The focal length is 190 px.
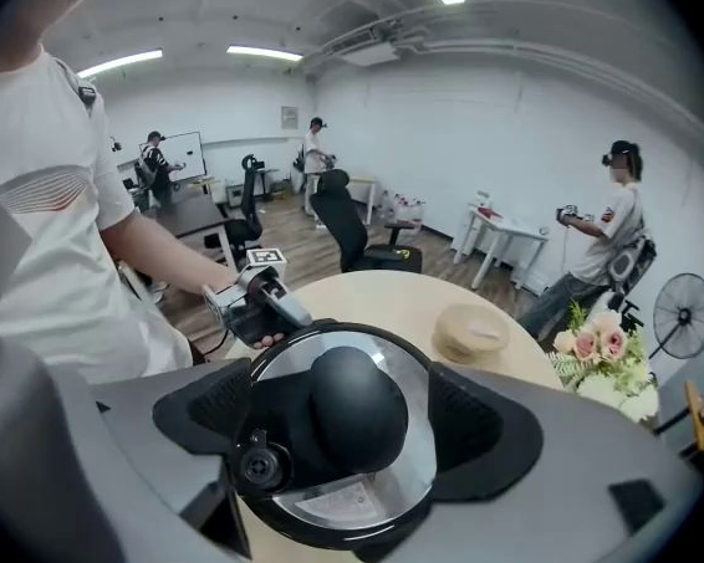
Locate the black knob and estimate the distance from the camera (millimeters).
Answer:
[357,408], 119 millimeters

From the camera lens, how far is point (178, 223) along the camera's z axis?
1019mm

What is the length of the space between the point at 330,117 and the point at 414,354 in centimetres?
520.4

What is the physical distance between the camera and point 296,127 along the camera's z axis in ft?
12.171

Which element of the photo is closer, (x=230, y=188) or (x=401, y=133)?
(x=401, y=133)

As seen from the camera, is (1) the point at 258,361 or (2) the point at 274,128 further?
(2) the point at 274,128

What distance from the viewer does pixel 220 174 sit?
3172 mm

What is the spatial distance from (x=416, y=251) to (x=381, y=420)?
1.520m

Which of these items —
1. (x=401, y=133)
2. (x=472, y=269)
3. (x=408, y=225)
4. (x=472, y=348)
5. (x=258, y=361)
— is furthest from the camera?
(x=401, y=133)

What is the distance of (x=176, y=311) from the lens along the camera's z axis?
1292 millimetres

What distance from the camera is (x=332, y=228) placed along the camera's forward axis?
1.212 meters

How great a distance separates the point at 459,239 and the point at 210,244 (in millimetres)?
3107

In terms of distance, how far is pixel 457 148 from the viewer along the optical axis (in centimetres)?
219.5

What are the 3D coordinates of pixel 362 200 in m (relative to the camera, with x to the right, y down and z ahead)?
(0.255, -1.821, 3.998)

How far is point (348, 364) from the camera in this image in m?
0.144

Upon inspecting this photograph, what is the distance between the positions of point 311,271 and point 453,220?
235.7 centimetres

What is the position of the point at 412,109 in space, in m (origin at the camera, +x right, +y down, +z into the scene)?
(1.045, -2.792, 2.327)

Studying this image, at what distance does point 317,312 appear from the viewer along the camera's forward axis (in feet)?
1.849
